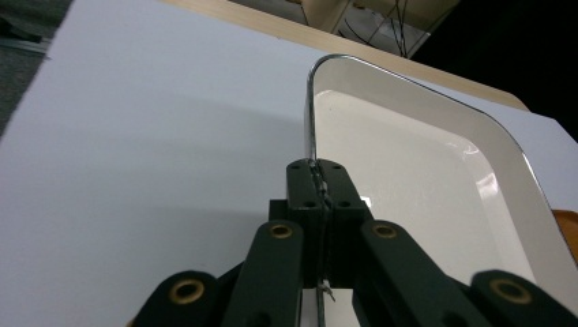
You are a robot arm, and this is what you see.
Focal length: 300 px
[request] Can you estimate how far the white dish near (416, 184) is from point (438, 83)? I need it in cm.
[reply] 44.5 cm
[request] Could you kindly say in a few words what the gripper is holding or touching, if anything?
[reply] The rim of a white tray
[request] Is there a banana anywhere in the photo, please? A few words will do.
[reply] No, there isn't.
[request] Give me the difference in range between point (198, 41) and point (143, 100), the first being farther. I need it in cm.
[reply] 6.7 cm
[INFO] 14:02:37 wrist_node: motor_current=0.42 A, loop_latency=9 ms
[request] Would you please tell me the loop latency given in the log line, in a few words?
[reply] 9 ms
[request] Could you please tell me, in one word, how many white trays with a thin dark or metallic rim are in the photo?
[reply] One
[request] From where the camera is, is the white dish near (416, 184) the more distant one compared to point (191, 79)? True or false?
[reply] false
